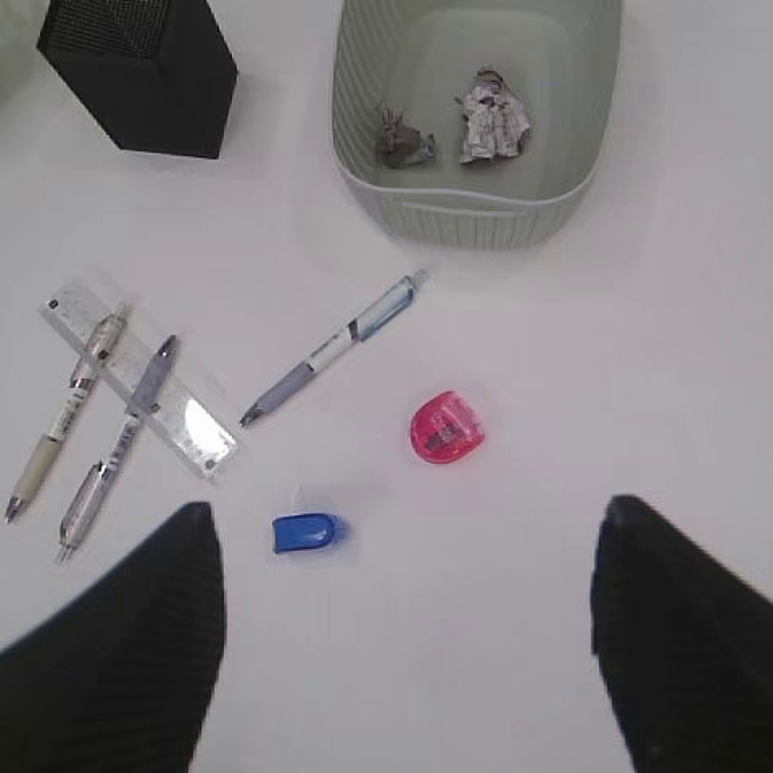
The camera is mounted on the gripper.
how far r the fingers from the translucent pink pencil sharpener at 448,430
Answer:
0.342 m
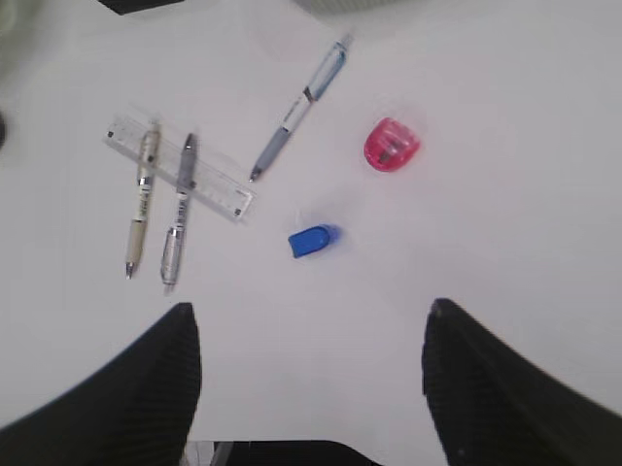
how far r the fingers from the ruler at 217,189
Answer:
0.328 m
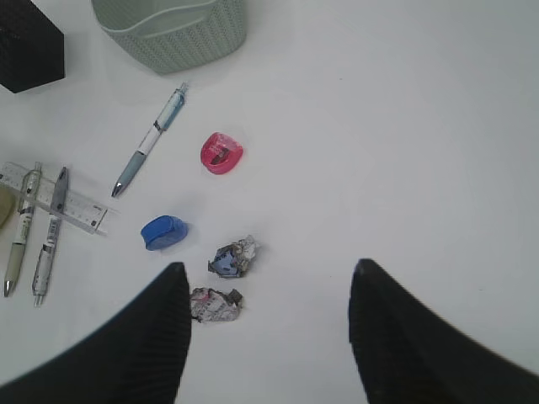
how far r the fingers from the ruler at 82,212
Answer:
0.385 m
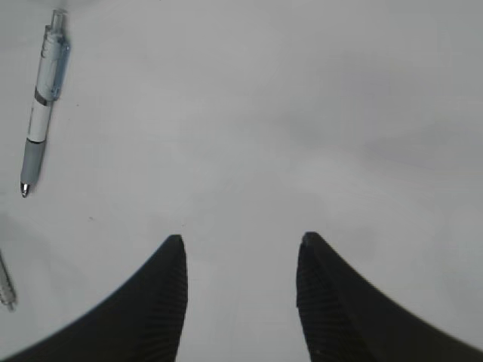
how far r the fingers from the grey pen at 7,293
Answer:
0.332 m
